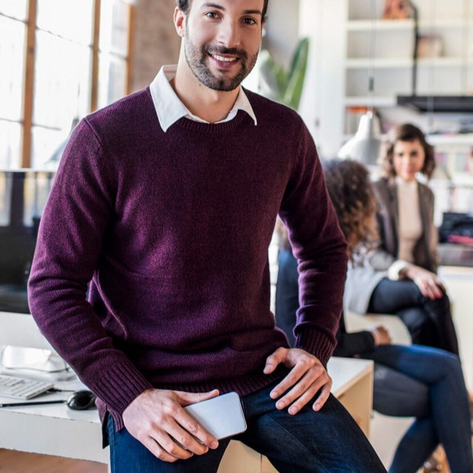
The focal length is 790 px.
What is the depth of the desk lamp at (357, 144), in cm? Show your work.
Edges: (371, 110), (353, 160)
Physical span ≈ 32.9 cm
Apparent span = √((371 - 353)² + (160 - 110)²) = 53 px
Distance = focal length × physical span / apparent span = 790 × 32.9 / 53 = 490.4 cm
